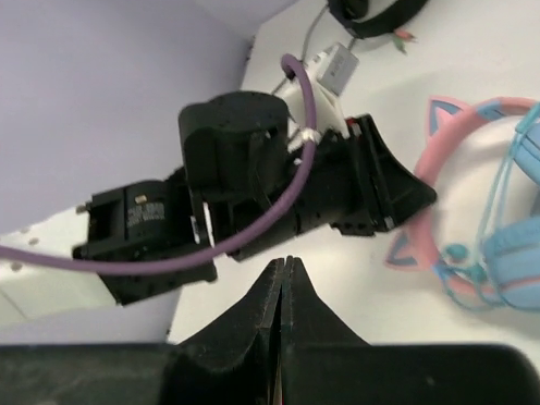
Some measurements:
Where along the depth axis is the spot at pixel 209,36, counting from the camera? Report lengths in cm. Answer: Approx. 94.8 cm
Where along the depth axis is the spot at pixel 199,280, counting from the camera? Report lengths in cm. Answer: Approx. 30.3 cm
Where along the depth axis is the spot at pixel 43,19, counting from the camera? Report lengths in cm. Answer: Approx. 75.8 cm
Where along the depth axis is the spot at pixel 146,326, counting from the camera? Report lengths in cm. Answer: Approx. 81.0 cm
